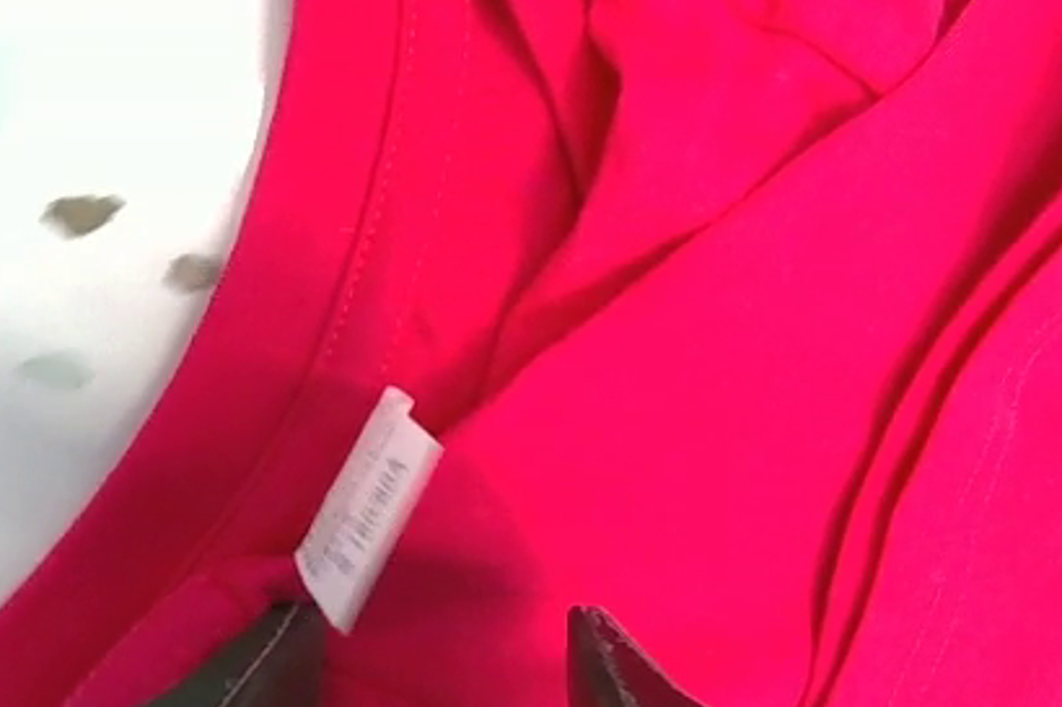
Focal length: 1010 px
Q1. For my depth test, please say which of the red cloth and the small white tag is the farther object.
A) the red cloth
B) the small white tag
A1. A)

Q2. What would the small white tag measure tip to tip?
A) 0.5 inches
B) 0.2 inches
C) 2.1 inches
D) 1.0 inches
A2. D)

